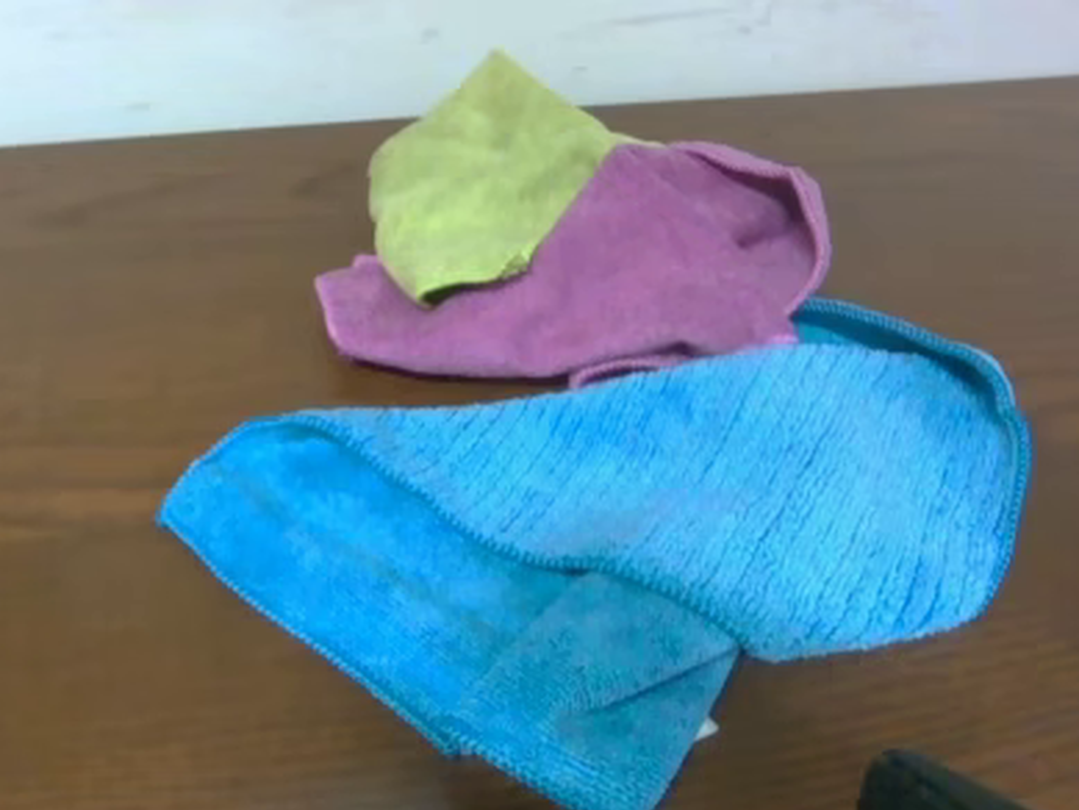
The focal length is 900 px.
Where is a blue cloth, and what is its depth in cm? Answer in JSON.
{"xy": [531, 556], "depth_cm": 28.9}
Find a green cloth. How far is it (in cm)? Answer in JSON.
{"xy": [481, 170], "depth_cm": 43.2}
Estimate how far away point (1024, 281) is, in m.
0.418
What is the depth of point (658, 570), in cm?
26.3
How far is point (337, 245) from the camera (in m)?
0.460
